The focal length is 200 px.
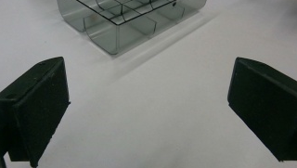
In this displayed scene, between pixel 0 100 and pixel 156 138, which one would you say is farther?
pixel 156 138

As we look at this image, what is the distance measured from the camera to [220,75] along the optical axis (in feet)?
0.74

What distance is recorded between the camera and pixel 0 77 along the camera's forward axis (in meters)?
0.19

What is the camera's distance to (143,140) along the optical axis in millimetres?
163

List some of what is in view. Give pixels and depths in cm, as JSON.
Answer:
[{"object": "box", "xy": [133, 7], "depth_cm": 30.0}]

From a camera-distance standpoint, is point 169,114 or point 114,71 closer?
point 169,114

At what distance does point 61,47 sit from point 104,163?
15.2cm

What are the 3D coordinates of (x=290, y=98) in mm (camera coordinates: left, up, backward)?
(-48, -5, -71)

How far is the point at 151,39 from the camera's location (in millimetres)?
262

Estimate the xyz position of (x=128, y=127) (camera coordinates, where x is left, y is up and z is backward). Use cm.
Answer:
(1.7, -3.6, -16.9)

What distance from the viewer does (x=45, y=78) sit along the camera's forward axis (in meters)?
0.08

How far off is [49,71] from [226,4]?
0.36 meters

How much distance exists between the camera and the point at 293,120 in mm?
71

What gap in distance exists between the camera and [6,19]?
10.30 inches

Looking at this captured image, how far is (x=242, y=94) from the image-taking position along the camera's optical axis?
94 millimetres

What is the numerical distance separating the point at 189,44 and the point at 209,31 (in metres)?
0.05

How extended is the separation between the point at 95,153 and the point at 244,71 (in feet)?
0.38

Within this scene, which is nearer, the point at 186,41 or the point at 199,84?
the point at 199,84
